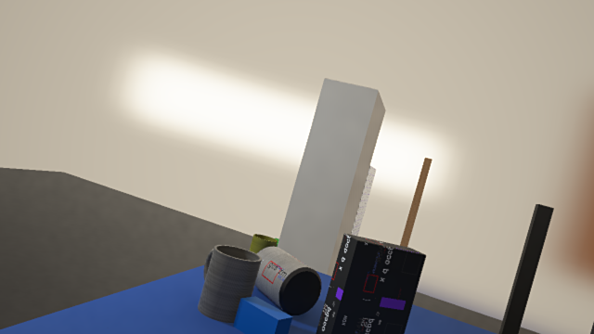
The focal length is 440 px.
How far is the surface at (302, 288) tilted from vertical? ~0°
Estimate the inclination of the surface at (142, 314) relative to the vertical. ~90°
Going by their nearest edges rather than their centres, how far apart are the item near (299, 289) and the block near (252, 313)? ~65 millimeters
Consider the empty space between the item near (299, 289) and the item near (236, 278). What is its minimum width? ~49 millimeters
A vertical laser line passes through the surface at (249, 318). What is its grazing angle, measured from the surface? ~0°
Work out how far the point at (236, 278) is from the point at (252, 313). ~48 millimeters
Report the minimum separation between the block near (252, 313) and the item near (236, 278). ~6 millimeters
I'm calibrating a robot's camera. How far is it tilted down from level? ~0°
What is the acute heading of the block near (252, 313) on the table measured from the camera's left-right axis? ~37°
